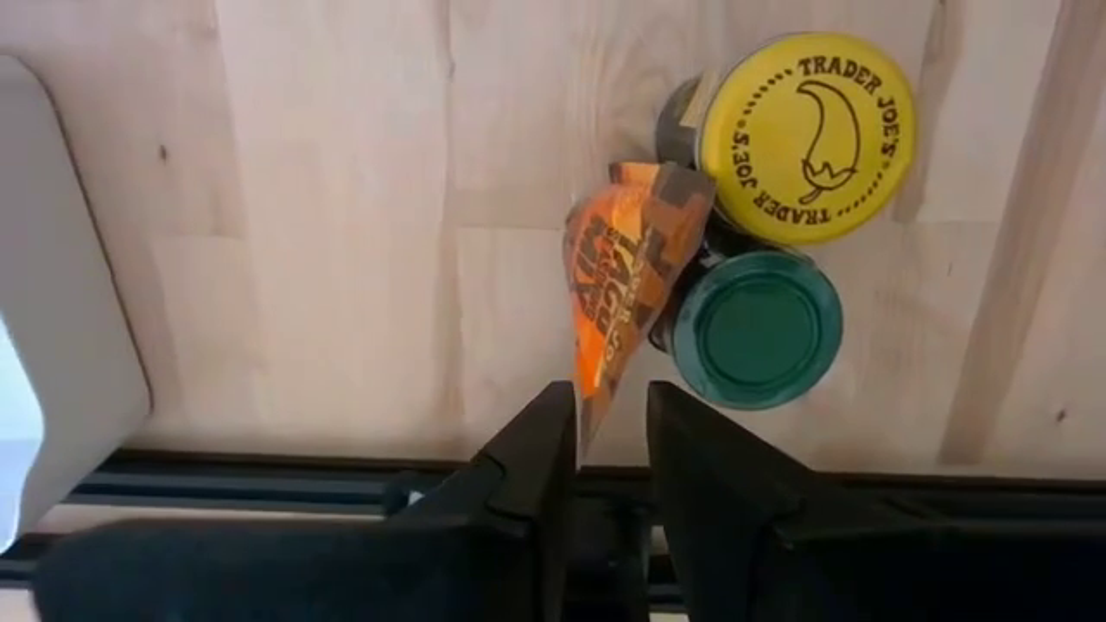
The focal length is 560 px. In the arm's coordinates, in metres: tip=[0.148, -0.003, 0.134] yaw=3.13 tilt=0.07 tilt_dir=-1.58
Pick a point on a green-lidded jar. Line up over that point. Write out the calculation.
Green-lidded jar: at (756, 329)
Where the gripper would land: (581, 270)
Gap right in the picture ≈ 0.039 m
Gap up in the picture ≈ 0.006 m (measured parallel to the ground, though from here the point appears below the landing spot)
Picture right, in the arm's axes = (cos(yaw), sin(yaw)) = (cos(3.13), sin(3.13)) = (-1.000, 0.012)
Picture up, in the arm's axes = (-sin(yaw), cos(yaw)) = (-0.012, -1.000)
Move = gap right × picture right + gap up × picture up = 0.039 × (-1.000, 0.012) + 0.006 × (-0.012, -1.000) = (-0.039, -0.006) m
Target = tip + move = (0.148, -0.003) + (-0.039, -0.006) = (0.109, -0.009) m
Length of the move = √((-0.039)² + (-0.006)²) = 0.039 m
Already lined up (within 0.02 m)? 0.039 ≥ 0.02, so no
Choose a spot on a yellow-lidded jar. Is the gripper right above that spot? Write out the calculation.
Yellow-lidded jar: at (809, 133)
Where the gripper would land: (581, 270)
Gap right in the picture ≈ 0.046 m
Gap up in the picture ≈ 0.054 m
Picture right, in the arm's axes = (cos(yaw), sin(yaw)) = (cos(3.13), sin(3.13)) = (-1.000, 0.012)
Picture up, in the arm's axes = (-sin(yaw), cos(yaw)) = (-0.012, -1.000)
Move = gap right × picture right + gap up × picture up = 0.046 × (-1.000, 0.012) + 0.054 × (-0.012, -1.000) = (-0.047, -0.053) m
Target = tip + move = (0.148, -0.003) + (-0.047, -0.053) = (0.101, -0.056) m
Length of the move = √((-0.047)² + (-0.053)²) = 0.071 m
Lined up (within 0.02 m)? 0.071 ≥ 0.02, so no
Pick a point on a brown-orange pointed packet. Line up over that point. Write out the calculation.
Brown-orange pointed packet: at (631, 260)
Where the gripper would land: (581, 270)
Gap right in the picture ≈ 0.010 m
Gap up in the picture ≈ 0.020 m
Picture right, in the arm's axes = (cos(yaw), sin(yaw)) = (cos(3.13), sin(3.13)) = (-1.000, 0.012)
Picture up, in the arm's axes = (-sin(yaw), cos(yaw)) = (-0.012, -1.000)
Move = gap right × picture right + gap up × picture up = 0.010 × (-1.000, 0.012) + 0.020 × (-0.012, -1.000) = (-0.010, -0.020) m
Target = tip + move = (0.148, -0.003) + (-0.010, -0.020) = (0.138, -0.023) m
Length of the move = √((-0.010)² + (-0.020)²) = 0.022 m
Already lined up (within 0.02 m)? 0.022 ≥ 0.02, so no
